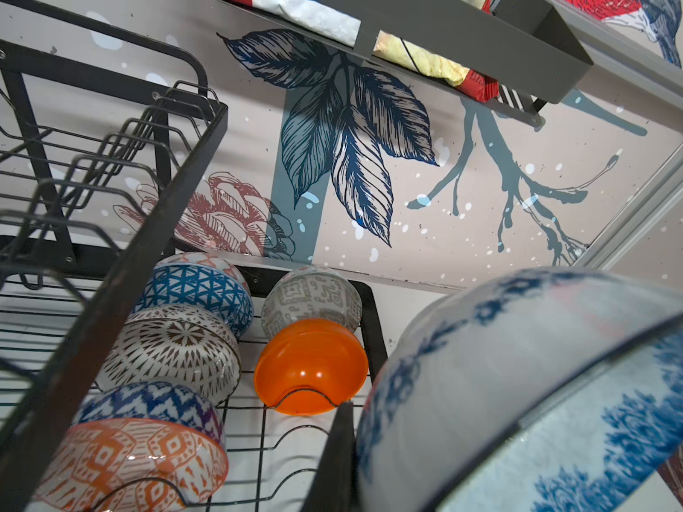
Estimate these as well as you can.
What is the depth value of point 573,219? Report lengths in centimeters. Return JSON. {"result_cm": 53.1}
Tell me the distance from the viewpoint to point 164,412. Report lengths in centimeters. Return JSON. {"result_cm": 19.5}
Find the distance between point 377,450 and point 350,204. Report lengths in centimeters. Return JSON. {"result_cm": 44.5}
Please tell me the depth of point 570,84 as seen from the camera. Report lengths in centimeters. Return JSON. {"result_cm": 24.0}
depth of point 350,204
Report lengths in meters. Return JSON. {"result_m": 0.490}
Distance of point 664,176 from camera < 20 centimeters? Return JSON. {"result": false}
